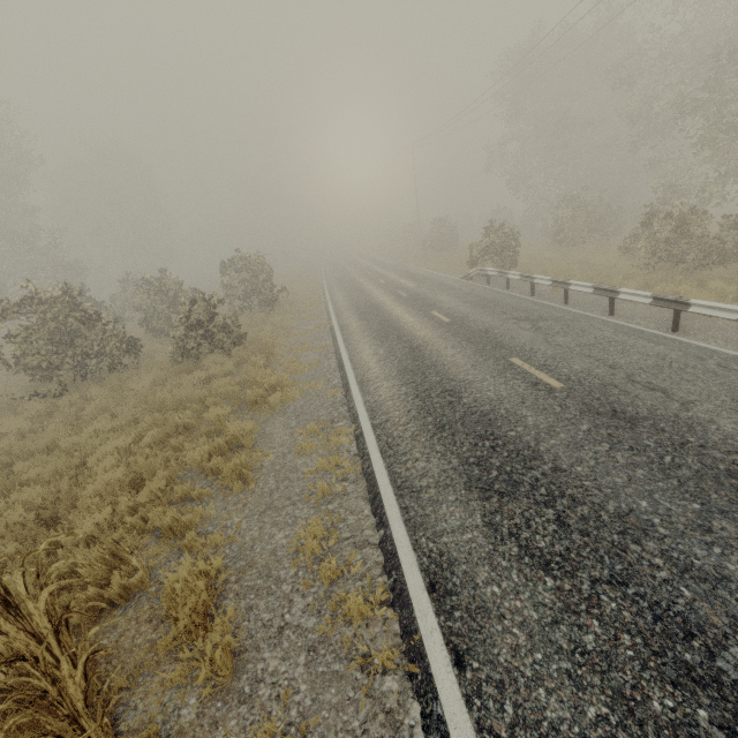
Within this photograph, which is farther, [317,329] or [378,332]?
[317,329]

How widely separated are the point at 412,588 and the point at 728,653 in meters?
2.42

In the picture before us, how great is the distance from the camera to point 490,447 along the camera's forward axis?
18.0ft

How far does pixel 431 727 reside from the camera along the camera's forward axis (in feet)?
8.98

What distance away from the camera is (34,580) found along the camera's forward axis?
461 centimetres

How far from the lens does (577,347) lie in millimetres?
8414

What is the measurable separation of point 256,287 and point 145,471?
14513 mm

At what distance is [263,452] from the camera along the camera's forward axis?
697 centimetres

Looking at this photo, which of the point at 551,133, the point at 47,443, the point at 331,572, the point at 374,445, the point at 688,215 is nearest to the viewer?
the point at 331,572

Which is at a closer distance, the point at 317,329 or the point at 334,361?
the point at 334,361

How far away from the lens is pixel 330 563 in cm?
431

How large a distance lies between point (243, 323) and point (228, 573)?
16.3 meters

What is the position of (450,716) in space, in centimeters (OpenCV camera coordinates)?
(60, 256, 272)

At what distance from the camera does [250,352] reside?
13711 mm

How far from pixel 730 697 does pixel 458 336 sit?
28.6 ft

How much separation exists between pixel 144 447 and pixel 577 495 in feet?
25.3

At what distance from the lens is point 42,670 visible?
2633mm

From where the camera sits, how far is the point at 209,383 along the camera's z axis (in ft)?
38.6

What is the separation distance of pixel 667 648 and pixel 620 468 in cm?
218

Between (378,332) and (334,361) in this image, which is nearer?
(334,361)

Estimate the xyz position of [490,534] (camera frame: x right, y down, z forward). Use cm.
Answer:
(135, 183, 409)

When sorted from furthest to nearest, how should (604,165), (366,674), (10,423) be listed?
1. (604,165)
2. (10,423)
3. (366,674)

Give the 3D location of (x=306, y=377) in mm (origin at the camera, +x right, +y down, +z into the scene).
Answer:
(-1766, 243, 10367)
